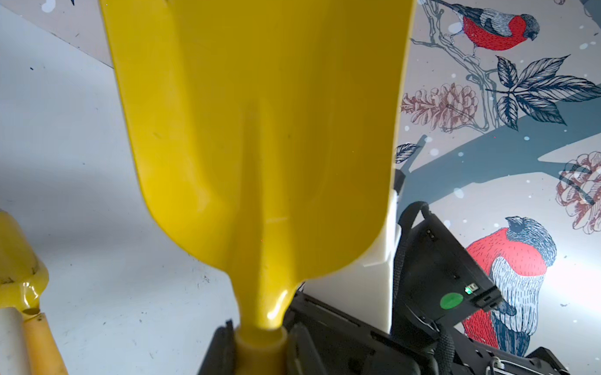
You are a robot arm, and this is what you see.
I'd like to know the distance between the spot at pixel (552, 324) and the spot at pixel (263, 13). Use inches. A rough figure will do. 35 inches.
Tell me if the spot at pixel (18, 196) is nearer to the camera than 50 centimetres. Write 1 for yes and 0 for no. 1
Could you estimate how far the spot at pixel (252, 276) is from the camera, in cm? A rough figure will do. 8 centimetres.
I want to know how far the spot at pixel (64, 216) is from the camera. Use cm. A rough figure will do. 31 centimetres.
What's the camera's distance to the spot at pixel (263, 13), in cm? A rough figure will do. 7 centimetres.
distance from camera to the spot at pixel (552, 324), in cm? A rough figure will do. 71 centimetres.
